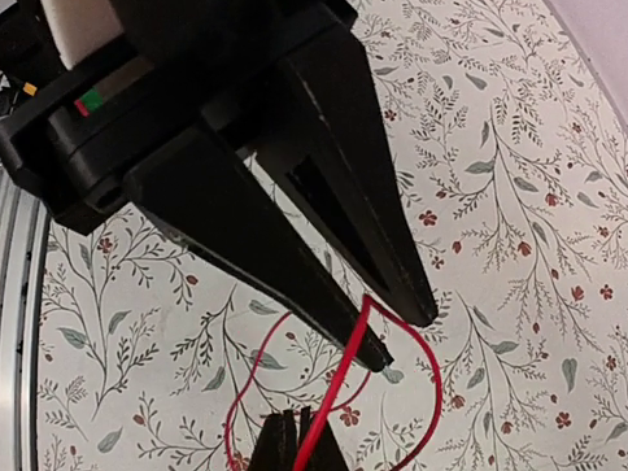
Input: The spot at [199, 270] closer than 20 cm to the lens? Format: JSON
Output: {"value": false}
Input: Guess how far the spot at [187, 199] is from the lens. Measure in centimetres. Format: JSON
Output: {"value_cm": 8.5}
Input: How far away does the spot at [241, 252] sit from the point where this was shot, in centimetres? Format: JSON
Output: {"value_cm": 9.2}
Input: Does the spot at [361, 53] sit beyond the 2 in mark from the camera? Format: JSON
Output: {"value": true}
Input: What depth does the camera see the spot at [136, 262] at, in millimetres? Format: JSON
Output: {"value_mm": 386}
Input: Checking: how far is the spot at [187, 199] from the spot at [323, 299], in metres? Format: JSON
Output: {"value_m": 0.039}
